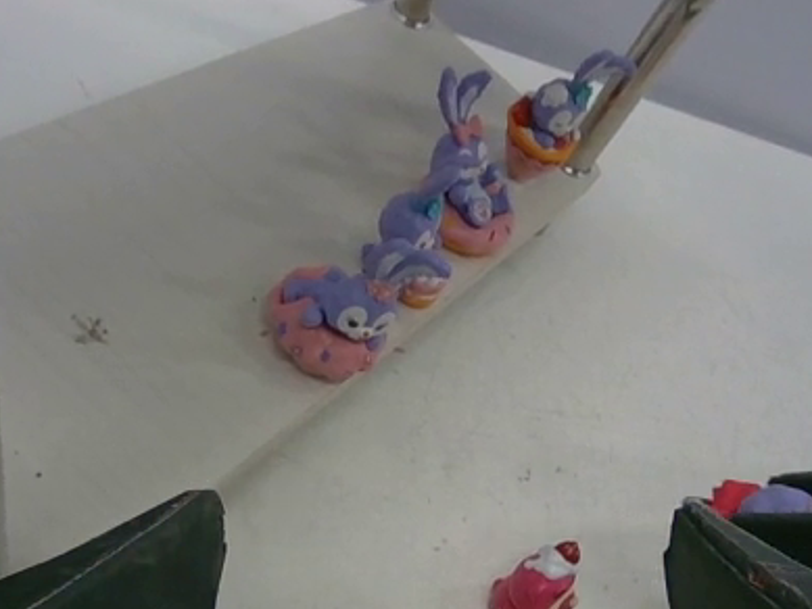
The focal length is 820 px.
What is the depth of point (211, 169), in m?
0.436
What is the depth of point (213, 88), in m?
0.467
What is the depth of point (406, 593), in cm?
43.4
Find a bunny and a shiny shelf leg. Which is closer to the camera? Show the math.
Bunny: at (560, 101), depth: about 48.0 cm
Shiny shelf leg: at (412, 15), depth: about 58.1 cm
Compare the depths: 48.0 < 58.1
Closer: bunny
